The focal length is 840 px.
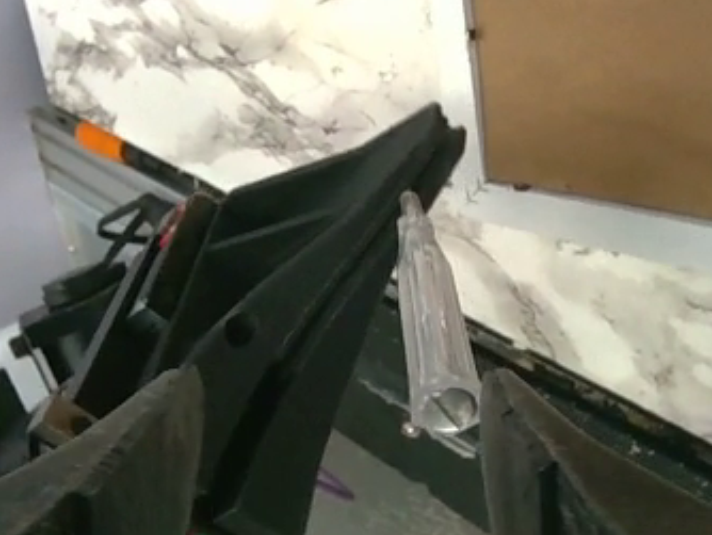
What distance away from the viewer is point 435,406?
0.162 metres

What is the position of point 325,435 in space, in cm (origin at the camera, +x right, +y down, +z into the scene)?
(-0.8, 4.6, 22.6)

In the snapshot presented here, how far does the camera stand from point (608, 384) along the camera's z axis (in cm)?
37.1

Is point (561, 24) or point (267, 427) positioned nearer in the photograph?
point (267, 427)

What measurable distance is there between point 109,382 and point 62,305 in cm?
28.2

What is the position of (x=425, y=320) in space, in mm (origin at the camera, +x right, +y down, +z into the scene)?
(15, 11, 177)

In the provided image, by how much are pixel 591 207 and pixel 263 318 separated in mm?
146

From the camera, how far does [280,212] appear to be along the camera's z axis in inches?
10.20

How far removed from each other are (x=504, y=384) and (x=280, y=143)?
14.62 inches

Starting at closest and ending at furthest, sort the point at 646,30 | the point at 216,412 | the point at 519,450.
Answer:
the point at 519,450, the point at 216,412, the point at 646,30

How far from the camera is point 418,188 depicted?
0.229 metres

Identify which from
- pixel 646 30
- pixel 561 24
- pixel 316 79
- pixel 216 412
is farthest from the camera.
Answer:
pixel 316 79

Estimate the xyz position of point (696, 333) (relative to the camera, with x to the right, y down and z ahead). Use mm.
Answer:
(133, 26, 324)

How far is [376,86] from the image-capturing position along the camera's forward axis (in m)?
0.402

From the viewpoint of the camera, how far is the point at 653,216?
11.36 inches

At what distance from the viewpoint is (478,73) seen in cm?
32.3

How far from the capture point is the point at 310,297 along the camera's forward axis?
0.223 meters

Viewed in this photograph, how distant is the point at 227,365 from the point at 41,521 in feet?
0.430

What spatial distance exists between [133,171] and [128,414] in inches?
21.72

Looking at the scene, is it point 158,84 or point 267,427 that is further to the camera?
point 158,84

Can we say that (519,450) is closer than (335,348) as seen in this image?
Yes

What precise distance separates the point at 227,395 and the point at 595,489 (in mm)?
137

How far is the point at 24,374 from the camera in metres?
0.480
